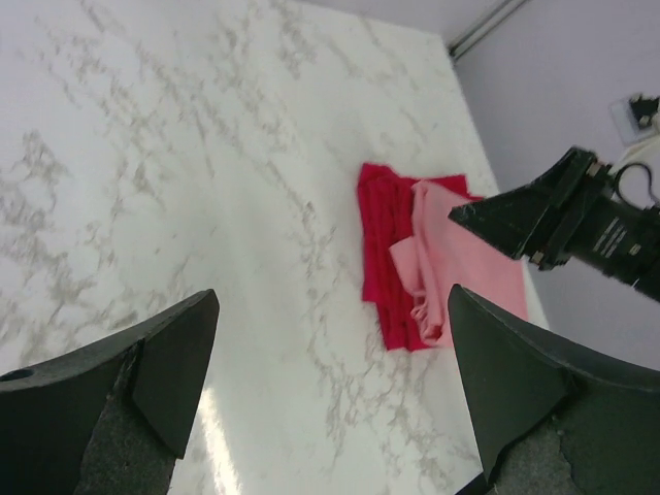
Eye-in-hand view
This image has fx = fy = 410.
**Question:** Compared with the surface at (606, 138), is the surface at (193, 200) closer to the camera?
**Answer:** yes

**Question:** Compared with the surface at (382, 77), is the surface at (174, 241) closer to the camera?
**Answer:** yes

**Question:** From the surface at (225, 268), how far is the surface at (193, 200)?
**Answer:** about 78 mm

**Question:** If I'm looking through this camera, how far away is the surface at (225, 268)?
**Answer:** about 415 mm

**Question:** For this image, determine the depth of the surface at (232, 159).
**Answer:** about 456 mm

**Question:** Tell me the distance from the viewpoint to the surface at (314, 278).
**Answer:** about 468 mm

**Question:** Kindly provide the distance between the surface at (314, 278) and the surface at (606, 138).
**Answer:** about 532 mm

